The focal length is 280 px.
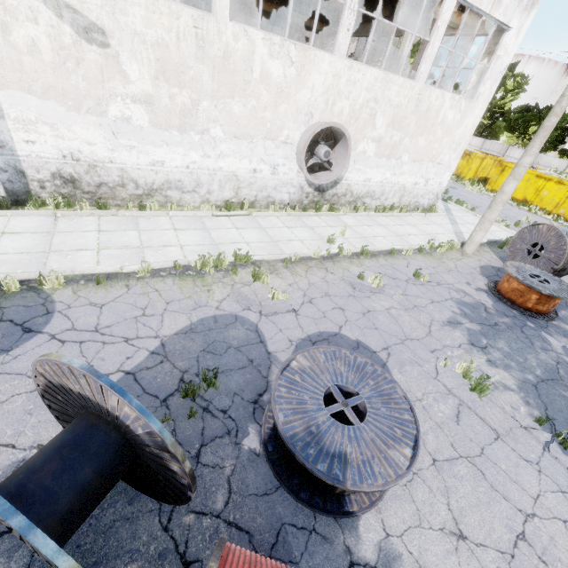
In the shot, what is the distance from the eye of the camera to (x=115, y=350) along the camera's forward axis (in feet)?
16.3

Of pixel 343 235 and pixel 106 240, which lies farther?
pixel 343 235

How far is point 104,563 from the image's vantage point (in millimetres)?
2908

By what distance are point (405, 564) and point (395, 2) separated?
82.3ft

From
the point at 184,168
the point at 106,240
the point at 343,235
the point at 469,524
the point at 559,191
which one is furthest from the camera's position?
the point at 559,191

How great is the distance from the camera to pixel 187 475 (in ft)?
8.15

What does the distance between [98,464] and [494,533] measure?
4974mm

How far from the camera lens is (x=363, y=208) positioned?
13977mm

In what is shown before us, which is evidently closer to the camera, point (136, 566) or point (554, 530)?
point (136, 566)

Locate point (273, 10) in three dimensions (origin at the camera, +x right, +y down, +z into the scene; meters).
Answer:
(-0.72, -19.45, 20.17)

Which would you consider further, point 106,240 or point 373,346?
point 106,240

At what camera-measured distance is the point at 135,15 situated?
6.97 meters

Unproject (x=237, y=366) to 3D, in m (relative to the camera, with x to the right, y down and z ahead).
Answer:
(-0.85, 1.50, 5.18)

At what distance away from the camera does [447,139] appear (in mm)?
13930

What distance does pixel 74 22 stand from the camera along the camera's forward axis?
21.7 feet

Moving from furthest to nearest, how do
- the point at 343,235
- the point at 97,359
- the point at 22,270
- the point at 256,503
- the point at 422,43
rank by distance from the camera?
the point at 422,43, the point at 343,235, the point at 22,270, the point at 97,359, the point at 256,503

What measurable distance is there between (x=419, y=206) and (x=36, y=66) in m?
16.4

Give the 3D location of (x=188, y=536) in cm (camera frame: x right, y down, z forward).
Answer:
(-107, 284, 320)

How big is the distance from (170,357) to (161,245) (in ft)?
13.2

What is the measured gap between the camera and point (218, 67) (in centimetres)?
829

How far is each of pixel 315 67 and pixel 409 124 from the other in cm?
537

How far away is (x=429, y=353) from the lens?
21.3ft

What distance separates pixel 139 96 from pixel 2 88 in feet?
9.74
